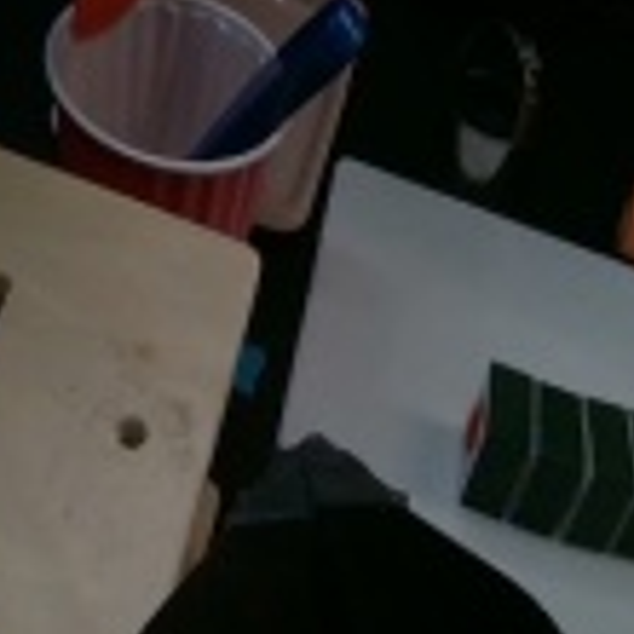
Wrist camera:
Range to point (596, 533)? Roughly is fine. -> 40 cm
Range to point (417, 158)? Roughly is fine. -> 57 cm
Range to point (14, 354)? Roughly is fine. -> 26 cm
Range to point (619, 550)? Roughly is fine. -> 40 cm
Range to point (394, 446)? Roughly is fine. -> 41 cm
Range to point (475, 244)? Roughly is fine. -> 52 cm
